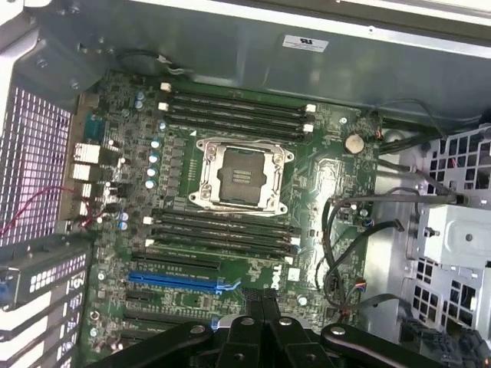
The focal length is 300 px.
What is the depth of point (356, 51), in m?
0.207
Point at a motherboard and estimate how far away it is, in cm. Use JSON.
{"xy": [212, 179], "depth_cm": 31.1}
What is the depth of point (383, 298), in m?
0.311
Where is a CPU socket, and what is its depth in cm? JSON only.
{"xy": [241, 172], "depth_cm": 31.7}
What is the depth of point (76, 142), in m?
0.284
